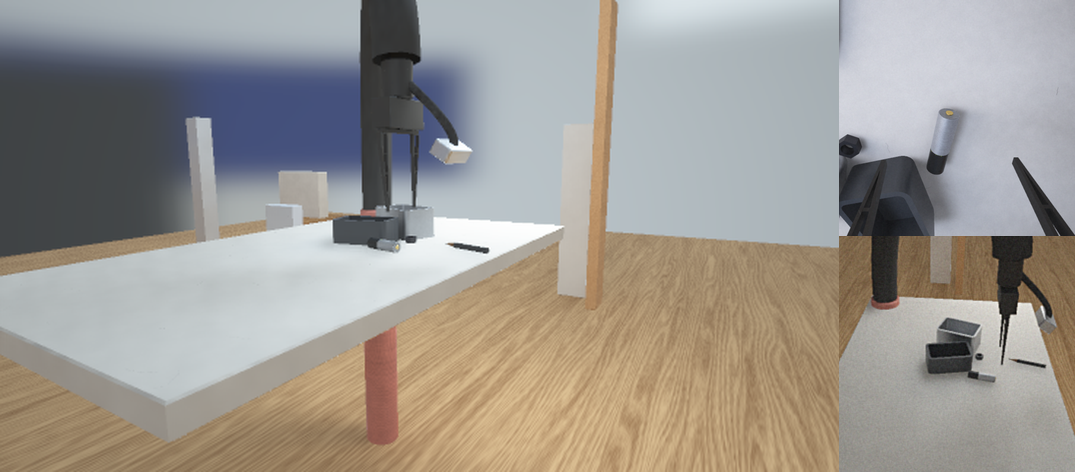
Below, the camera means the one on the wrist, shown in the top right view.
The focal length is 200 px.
left or right to line up w/ the nut? -> Left.
How far should I advance the hand so its fingertips are level with the nut? -> 6.6 cm.
In the direction the gripper is pointing, how far off is the tray seen at (x=890, y=208)? -> 6.5 cm.
The tray seen at (x=890, y=208) sits on which side of the fingers, left or right? -> Left.
how far is the battery in front of gripper along the direction its pointing -> 5.3 cm.
